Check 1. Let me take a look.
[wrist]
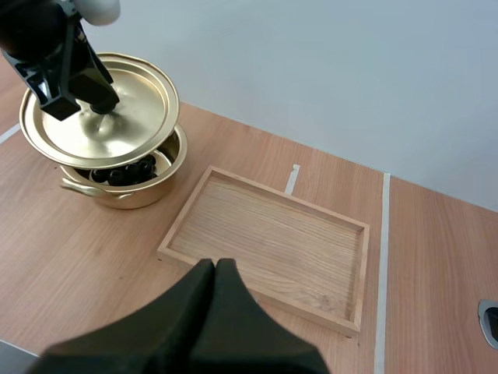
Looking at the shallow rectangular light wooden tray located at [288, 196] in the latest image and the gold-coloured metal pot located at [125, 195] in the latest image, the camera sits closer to the gold-coloured metal pot.
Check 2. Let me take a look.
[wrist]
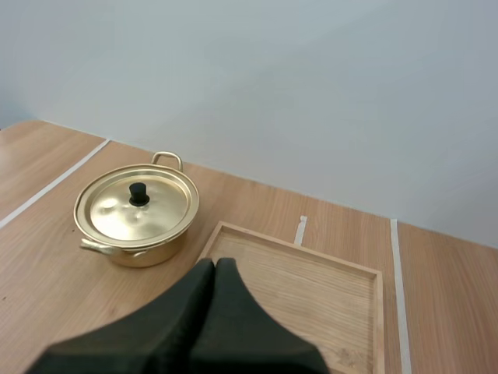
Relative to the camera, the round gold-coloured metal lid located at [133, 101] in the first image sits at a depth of 36.9 cm.
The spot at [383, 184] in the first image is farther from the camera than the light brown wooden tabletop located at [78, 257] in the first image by 16.3 cm.
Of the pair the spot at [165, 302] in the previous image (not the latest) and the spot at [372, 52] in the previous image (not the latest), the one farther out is the spot at [372, 52] in the previous image (not the latest).
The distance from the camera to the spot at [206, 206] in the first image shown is 43.9 cm.
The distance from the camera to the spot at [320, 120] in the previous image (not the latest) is 52.0 cm.
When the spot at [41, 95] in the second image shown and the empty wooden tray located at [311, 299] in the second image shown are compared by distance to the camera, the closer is the empty wooden tray located at [311, 299] in the second image shown.
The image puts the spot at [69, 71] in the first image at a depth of 26.7 cm.
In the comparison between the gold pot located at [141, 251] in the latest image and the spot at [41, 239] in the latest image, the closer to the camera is the gold pot located at [141, 251] in the latest image.
